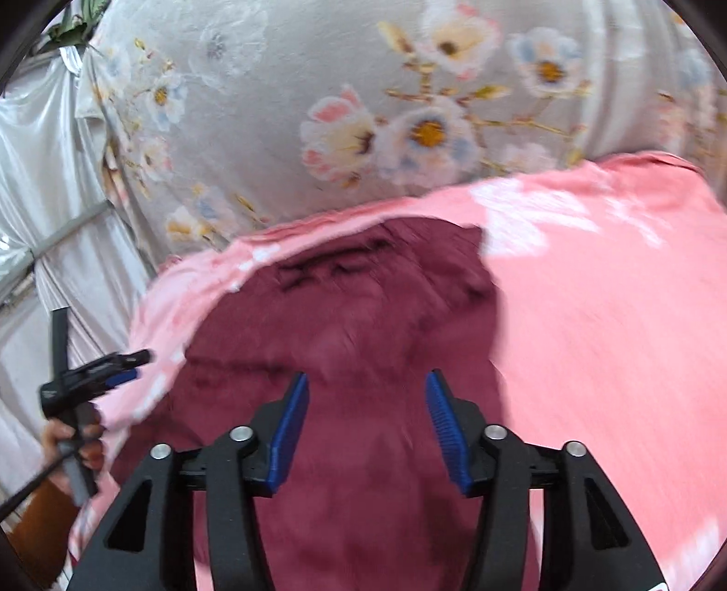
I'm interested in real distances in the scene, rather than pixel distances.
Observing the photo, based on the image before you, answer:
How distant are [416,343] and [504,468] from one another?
0.692ft

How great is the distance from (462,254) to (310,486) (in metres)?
0.312

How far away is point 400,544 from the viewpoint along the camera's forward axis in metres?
0.120

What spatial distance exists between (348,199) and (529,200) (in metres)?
0.388

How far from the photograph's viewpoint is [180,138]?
1.738ft

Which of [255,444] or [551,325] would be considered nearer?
[255,444]

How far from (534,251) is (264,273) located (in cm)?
49.6

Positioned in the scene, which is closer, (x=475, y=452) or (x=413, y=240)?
(x=475, y=452)

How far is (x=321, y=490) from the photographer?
0.167m

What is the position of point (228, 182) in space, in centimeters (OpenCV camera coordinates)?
(-33.7, -28.5, 62.1)

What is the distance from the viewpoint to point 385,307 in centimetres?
33.5

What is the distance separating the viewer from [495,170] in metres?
0.531

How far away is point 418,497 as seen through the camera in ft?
0.484

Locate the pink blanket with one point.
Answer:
[619,343]

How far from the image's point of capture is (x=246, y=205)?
26.55 inches

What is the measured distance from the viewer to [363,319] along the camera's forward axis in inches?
13.08

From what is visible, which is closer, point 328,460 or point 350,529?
point 350,529

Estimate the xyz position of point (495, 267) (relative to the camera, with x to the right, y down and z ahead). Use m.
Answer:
(0.171, -0.038, 0.342)
